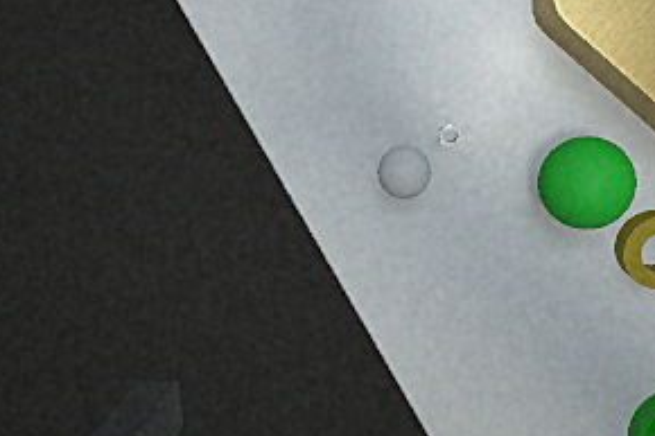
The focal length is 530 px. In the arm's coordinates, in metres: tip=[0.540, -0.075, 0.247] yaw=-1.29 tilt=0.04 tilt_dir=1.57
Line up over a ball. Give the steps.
Ball: at (403, 172)
Going straight down, the gripper lands at: (432, 159)
Error right in the image ≈ -0.022 m
Error up in the image ≈ -0.004 m
Image right, in the arm's axes = (cos(yaw), sin(yaw)) = (cos(-1.29), sin(-1.29)) = (0.277, -0.961)
Image up, in the arm's axes = (-sin(yaw), cos(yaw)) = (0.961, 0.277)
Move = error right * image right + error up * image up = -0.022 * (0.277, -0.961) + (-0.004) * (0.961, 0.277) = (-0.010, 0.020) m
Goal = tip + move = (0.540, -0.075) + (-0.010, 0.020) = (0.530, -0.055) m
Distance to move = sqrt((-0.010)^2 + 0.020^2) = 0.022 m
Already lined up (within 0.02 m)? 0.022 >= 0.02, so no
